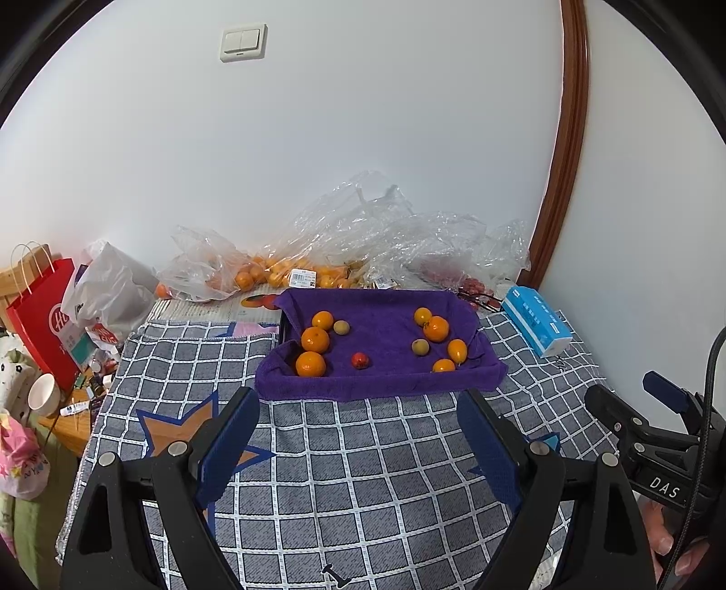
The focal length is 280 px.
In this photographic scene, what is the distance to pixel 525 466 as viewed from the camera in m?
0.063

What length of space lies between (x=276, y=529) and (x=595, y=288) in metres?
0.783

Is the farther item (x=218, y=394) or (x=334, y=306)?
(x=334, y=306)

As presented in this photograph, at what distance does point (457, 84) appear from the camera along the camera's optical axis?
0.416 metres

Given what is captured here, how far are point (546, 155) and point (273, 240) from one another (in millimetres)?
732

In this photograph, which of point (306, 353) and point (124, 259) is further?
point (124, 259)

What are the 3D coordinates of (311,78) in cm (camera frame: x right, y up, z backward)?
(-8.9, 45.2, -38.5)

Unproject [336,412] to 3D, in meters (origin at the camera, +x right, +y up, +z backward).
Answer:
(-0.027, -0.124, -0.340)

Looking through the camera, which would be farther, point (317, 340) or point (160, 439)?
point (317, 340)

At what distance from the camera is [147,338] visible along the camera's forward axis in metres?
0.378

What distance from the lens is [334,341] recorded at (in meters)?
0.437

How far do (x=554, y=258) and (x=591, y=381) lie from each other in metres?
0.396

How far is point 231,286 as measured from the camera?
458 millimetres

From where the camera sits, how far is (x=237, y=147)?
44.4 centimetres

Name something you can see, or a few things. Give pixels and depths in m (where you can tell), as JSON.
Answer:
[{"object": "purple towel", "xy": [386, 386], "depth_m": 0.354}, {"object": "red paper bag", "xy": [43, 313]}]

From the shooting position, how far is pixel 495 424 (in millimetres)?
83

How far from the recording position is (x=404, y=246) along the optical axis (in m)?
0.514

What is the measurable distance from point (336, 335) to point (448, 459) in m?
0.256
